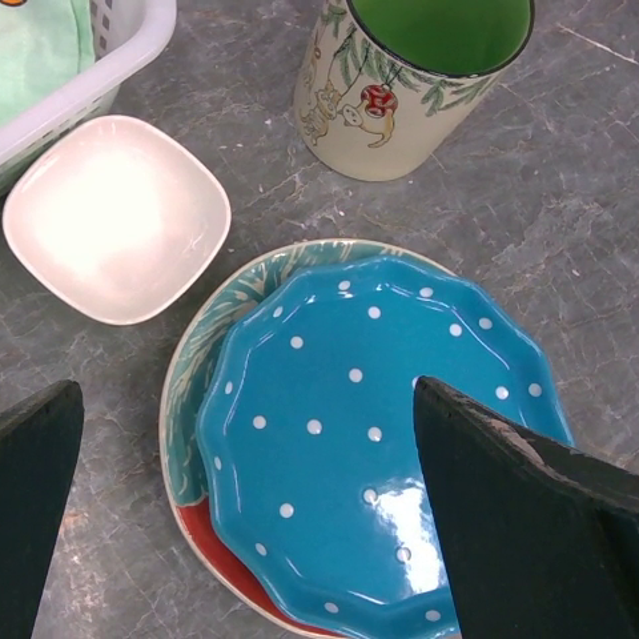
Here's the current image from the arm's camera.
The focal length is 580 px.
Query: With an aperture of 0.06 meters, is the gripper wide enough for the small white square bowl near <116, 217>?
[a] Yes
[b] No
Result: b
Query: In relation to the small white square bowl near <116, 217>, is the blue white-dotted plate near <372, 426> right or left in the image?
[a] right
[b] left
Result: a
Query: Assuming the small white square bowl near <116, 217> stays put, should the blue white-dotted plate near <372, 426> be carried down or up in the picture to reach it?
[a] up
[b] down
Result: a
